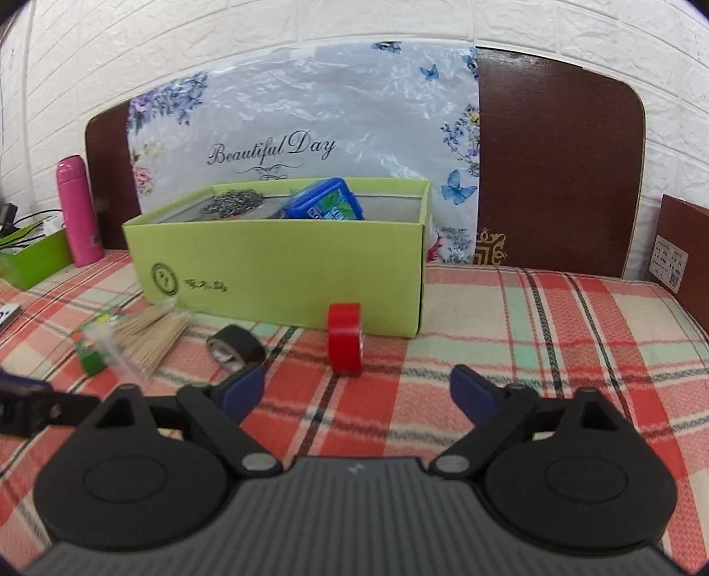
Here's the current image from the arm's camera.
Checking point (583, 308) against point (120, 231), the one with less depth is point (583, 308).
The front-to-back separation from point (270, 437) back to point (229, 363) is 1.9in.
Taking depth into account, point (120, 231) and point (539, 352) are 24.8in apart.
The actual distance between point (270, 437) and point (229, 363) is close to 2.8in.
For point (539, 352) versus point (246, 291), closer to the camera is point (539, 352).
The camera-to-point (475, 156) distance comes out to 12.2in.
